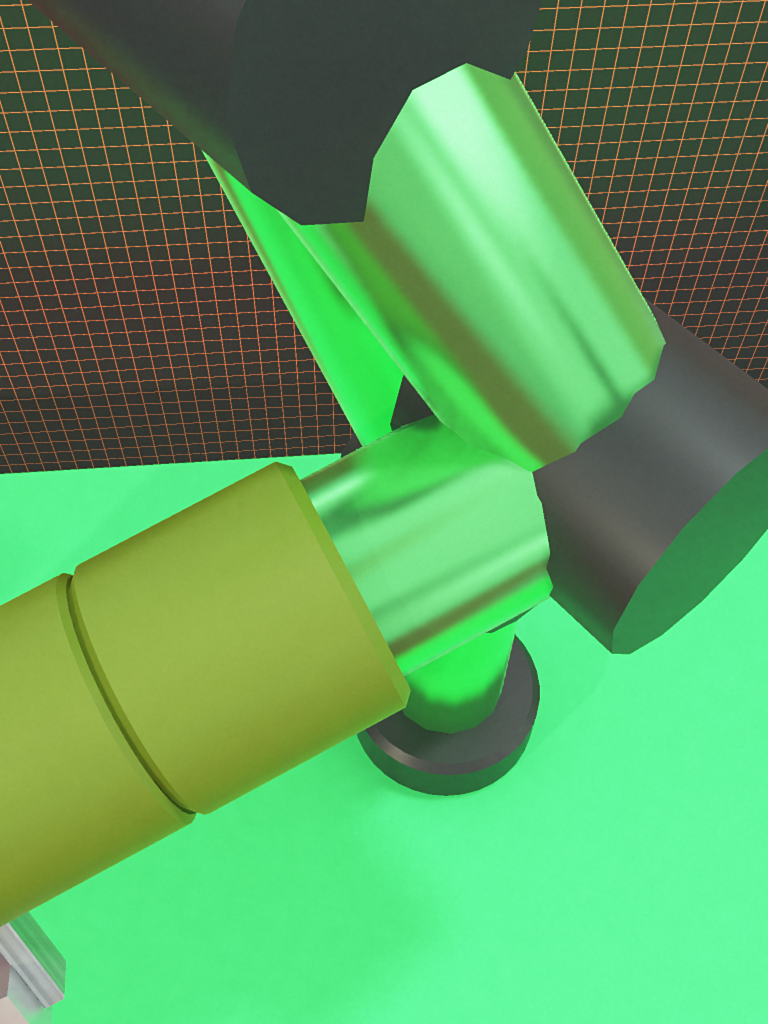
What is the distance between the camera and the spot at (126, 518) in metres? 0.662
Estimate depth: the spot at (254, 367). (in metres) 0.847
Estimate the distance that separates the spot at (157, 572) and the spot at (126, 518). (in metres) 0.418
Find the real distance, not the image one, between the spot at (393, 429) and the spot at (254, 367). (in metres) 0.571
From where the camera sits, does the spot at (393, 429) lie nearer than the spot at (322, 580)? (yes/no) No.
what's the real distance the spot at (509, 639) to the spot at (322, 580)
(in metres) 0.261
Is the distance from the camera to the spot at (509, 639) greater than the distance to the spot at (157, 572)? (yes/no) Yes.
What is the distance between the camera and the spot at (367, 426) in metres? 0.335
